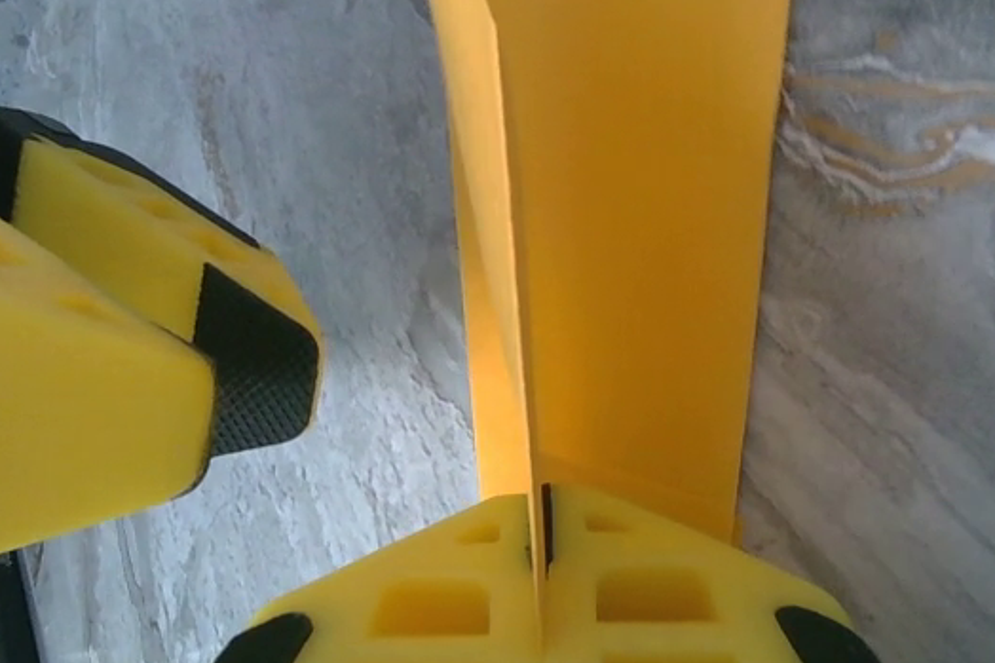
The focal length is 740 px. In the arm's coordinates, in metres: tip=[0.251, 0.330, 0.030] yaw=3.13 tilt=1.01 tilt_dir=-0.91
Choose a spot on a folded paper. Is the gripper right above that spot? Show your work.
Folded paper: at (625, 171)
Spot straight below the gripper: (615, 520)
Offset right in the picture ≈ 0.009 m
Offset up in the picture ≈ 0.048 m
Picture right, in the arm's axes = (cos(yaw), sin(yaw)) = (cos(3.13), sin(3.13)) = (-1.000, 0.012)
Picture up, in the arm's axes = (-sin(yaw), cos(yaw)) = (-0.012, -1.000)
Move = offset right · picture right + offset up · picture up = 0.009 · (-1.000, 0.012) + 0.048 · (-0.012, -1.000) = (-0.010, -0.048) m
Goal = tip + move = (0.251, 0.330) + (-0.010, -0.048) = (0.241, 0.282) m
Length of the move = √((-0.010)² + (-0.048)²) = 0.049 m
Lined up (within 0.02 m)? 0.049 ≥ 0.02, so no
